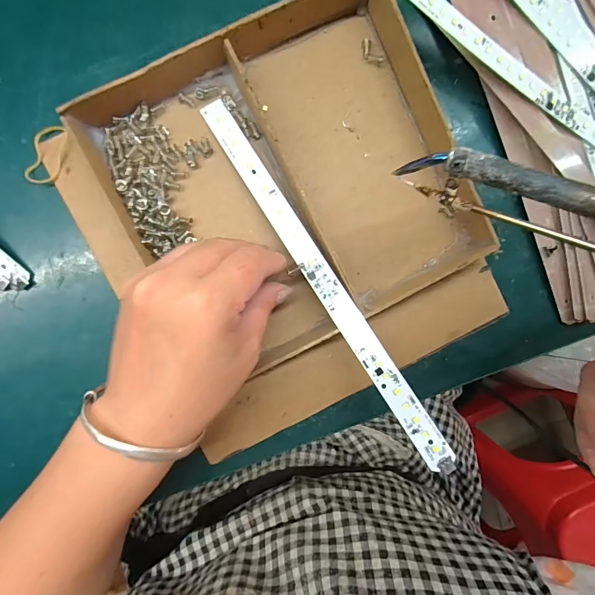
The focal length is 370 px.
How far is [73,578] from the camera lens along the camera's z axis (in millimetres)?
201

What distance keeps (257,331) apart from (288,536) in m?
0.137

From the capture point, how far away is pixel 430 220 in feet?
0.902

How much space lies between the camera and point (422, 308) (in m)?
0.279

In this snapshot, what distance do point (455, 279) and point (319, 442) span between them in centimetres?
19.6

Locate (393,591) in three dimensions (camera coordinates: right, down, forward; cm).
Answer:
(5.0, 15.4, 19.1)

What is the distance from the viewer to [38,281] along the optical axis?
0.266 m

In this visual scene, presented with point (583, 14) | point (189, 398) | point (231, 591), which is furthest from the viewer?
point (583, 14)

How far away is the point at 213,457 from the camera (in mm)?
276

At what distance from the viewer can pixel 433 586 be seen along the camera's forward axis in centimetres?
19.1

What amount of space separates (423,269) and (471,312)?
5.0cm

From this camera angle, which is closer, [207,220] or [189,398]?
[189,398]

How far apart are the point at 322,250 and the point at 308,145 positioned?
8.3 centimetres

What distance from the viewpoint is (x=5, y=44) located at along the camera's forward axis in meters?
0.257

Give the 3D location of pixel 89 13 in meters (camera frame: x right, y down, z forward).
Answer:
(-0.143, -0.195, 0.258)

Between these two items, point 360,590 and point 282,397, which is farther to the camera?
point 282,397

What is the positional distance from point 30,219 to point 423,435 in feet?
0.991

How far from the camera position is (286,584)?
21.6 cm

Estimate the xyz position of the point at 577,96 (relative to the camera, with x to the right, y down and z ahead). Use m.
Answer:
(0.201, -0.144, 0.258)

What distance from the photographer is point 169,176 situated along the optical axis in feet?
0.854

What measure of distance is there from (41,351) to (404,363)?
0.266 metres

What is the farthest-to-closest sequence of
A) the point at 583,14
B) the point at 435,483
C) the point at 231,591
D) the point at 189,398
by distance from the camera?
the point at 435,483, the point at 583,14, the point at 231,591, the point at 189,398

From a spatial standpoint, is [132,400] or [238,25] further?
[238,25]
